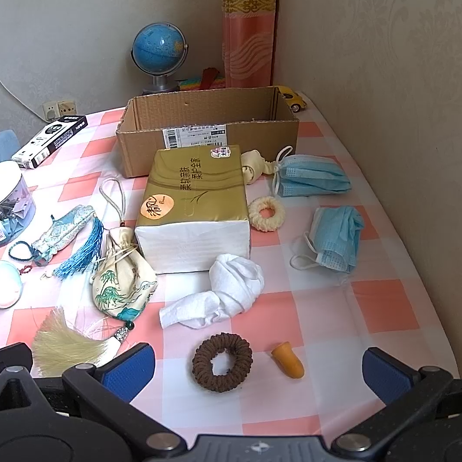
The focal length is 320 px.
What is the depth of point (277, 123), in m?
0.374
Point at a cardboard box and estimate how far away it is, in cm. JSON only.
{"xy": [269, 131], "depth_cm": 37.9}
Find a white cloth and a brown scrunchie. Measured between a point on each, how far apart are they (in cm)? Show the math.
White cloth: pixel (235, 278), depth ≈ 25.6 cm
Brown scrunchie: pixel (238, 348), depth ≈ 24.1 cm
Gap in the image plane ≈ 5.3 cm
Depth gap = 25.6 - 24.1 = 1.5 cm
Straight-line distance = sqrt(gap in the image plane^2 + depth gap^2) = sqrt(5.3^2 + 1.5^2) = 5.5 cm
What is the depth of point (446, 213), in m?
0.270
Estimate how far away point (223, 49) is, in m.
0.881
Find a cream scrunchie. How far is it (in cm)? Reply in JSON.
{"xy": [267, 202], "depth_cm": 35.7}
